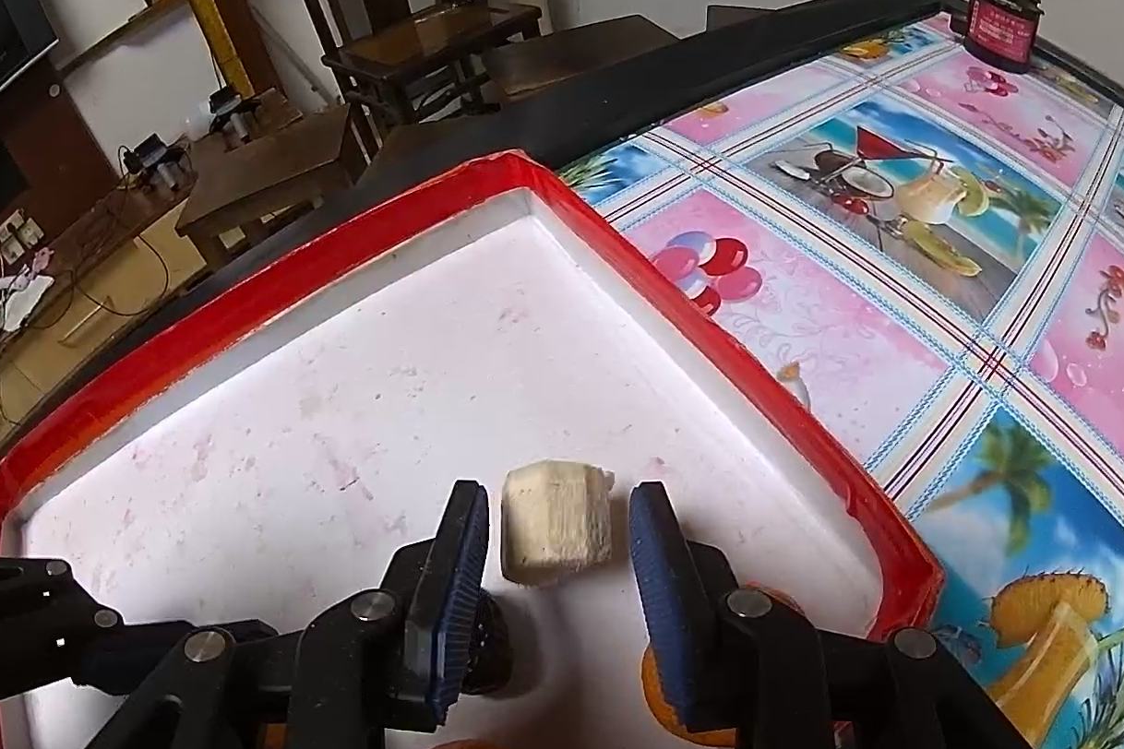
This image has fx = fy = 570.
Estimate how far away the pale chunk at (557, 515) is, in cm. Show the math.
Actual size ≈ 2.7 cm
Edge pixels: (557, 460), (557, 582)
Size in the image = 582 − 460 = 122 px
Depth = focal length × actual size ÷ size in the image = 570 × 2.7 ÷ 122 = 12.6 cm
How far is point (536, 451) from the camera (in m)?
0.158
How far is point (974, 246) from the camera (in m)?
0.181
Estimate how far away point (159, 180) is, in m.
1.286
